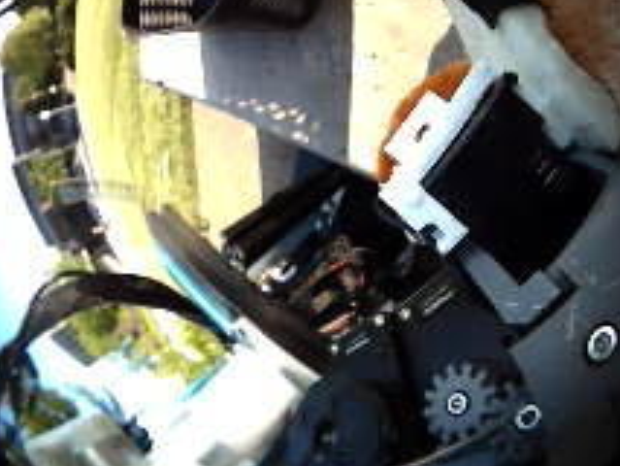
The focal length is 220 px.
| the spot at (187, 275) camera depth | 31.3 cm. |
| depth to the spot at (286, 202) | 34.6 cm. |
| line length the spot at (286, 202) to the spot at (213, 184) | 137.0 cm. |
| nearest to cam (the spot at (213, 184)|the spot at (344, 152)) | The spot at (344, 152). |
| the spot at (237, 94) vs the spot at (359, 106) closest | The spot at (359, 106). |
